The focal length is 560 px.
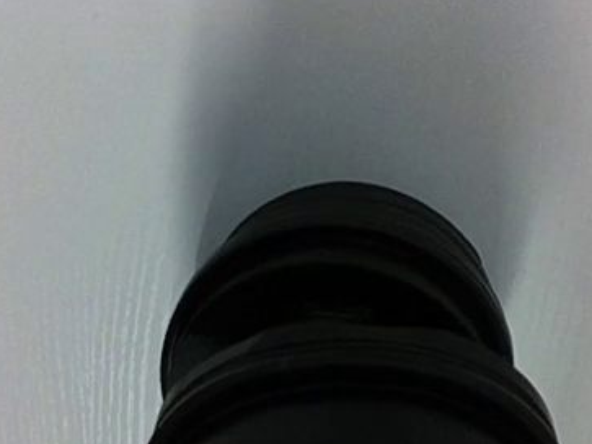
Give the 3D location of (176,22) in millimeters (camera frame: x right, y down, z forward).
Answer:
(-36, -59, 158)

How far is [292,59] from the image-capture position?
156mm

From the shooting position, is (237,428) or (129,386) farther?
(129,386)

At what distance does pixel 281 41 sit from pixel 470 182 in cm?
6.7

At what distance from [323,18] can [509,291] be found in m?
0.10

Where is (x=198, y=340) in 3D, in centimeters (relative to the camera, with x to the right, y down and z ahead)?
(-2.2, 2.6, 12.2)

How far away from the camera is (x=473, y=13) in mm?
150

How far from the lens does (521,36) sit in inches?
5.87

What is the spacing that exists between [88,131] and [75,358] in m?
0.07

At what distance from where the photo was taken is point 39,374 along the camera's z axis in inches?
6.89

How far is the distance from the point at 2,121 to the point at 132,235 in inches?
2.37

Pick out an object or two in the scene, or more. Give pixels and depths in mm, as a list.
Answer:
- top lid [356,430]: 71 mm

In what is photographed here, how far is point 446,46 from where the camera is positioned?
152mm

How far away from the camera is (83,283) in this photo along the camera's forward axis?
6.67 inches

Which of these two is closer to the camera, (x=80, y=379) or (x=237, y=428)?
(x=237, y=428)

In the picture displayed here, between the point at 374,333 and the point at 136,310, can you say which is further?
the point at 136,310

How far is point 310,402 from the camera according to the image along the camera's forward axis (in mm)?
76

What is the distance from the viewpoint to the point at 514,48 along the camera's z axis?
0.15 meters
